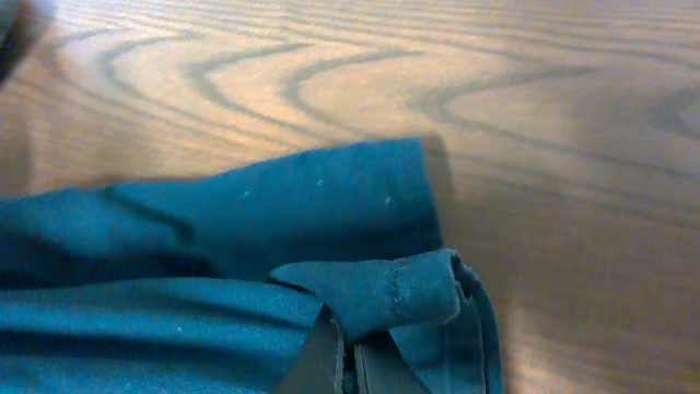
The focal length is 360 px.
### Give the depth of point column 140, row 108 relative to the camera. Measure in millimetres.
303 millimetres.

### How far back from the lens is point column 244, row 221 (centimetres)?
22.9 centimetres.

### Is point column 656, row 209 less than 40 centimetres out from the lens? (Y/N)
Y.

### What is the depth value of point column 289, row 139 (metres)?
0.257 metres.

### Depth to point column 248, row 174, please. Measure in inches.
9.5 inches.

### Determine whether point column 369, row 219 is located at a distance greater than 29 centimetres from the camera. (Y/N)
N.

